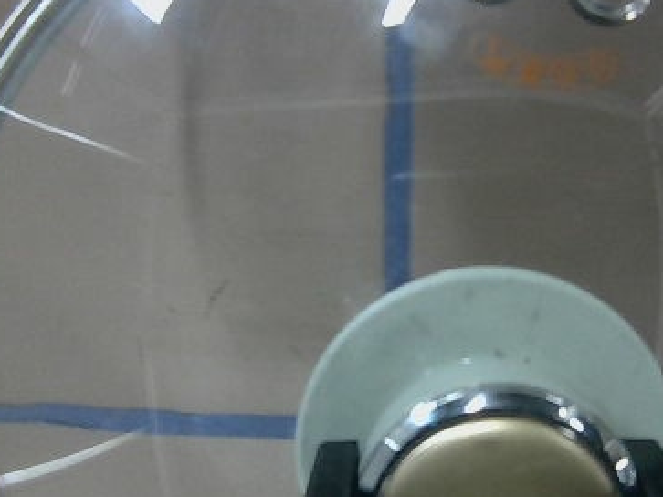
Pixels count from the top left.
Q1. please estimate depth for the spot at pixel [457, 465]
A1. Close to 127 mm.

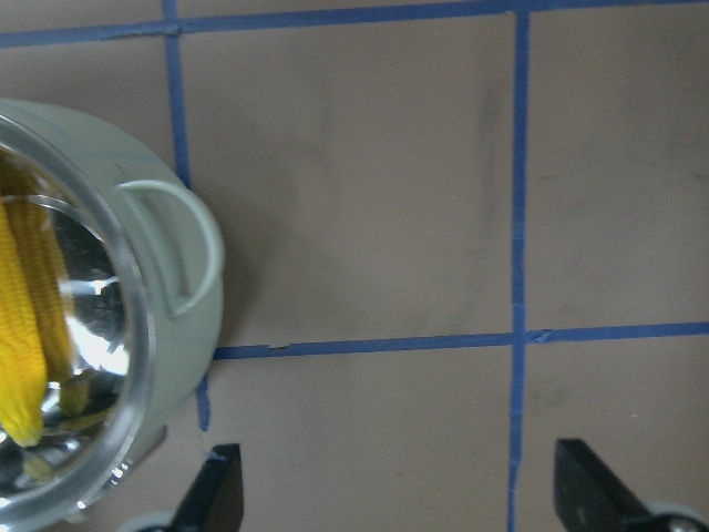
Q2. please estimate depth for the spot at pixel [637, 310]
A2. Close to 386 mm.

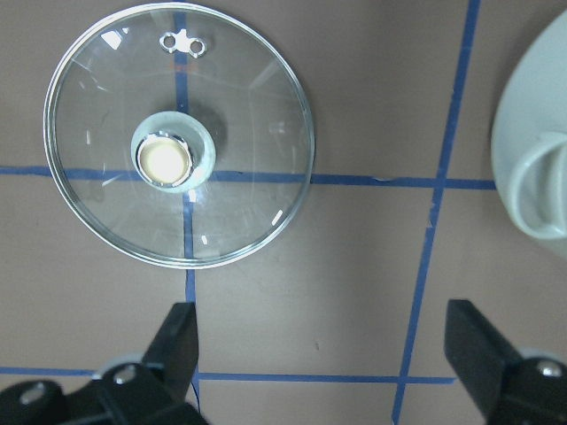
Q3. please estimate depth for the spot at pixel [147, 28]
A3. Close to 340 mm.

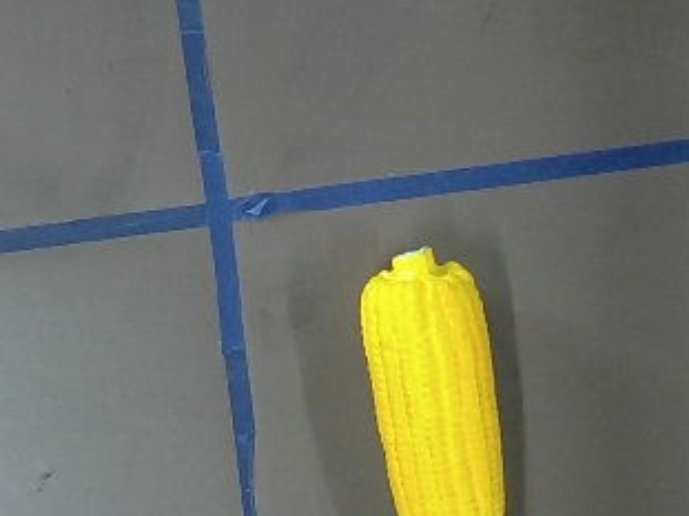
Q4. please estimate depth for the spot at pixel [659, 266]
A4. Close to 469 mm.

